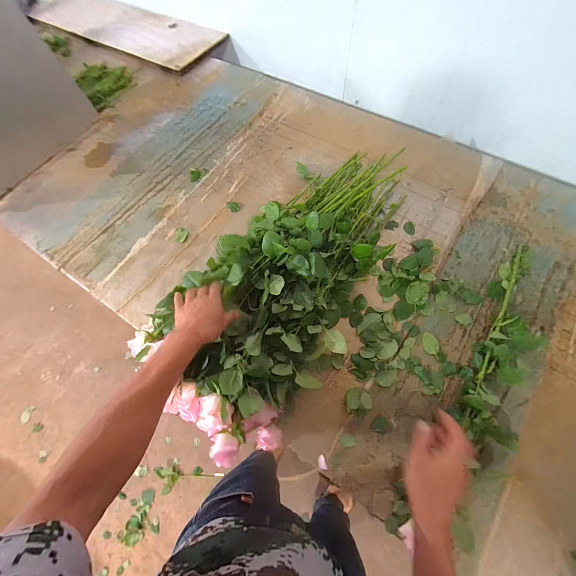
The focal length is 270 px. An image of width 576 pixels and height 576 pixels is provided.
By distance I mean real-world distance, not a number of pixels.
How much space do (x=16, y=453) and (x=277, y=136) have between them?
1767 millimetres

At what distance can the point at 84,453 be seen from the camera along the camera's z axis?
293 millimetres

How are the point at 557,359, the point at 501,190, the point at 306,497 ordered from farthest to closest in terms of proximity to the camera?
the point at 306,497, the point at 501,190, the point at 557,359

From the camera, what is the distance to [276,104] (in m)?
0.923

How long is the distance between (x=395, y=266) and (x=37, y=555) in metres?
0.718

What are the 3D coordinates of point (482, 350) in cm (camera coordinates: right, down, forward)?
(41.9, 13.5, 57.7)

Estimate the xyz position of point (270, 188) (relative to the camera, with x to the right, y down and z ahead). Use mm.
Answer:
(-52, -296, 797)

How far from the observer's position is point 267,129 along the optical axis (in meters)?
0.891

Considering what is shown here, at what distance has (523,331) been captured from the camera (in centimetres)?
59.3

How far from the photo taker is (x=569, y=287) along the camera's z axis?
63.6 centimetres

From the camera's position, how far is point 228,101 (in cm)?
93.8

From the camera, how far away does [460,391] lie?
566 millimetres

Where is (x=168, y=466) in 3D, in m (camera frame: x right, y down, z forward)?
(-0.517, 0.772, 1.156)

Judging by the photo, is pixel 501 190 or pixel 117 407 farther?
pixel 501 190

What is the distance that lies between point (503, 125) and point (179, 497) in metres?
1.798

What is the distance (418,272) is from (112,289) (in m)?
0.784

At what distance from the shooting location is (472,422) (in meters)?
0.541

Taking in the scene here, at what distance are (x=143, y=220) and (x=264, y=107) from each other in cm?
56.3

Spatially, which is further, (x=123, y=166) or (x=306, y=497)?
(x=306, y=497)

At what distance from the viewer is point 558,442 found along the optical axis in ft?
1.742

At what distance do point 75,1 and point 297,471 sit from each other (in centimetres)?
227.6

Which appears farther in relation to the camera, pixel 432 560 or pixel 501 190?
pixel 501 190

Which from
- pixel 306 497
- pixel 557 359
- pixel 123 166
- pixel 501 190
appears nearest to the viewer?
pixel 557 359
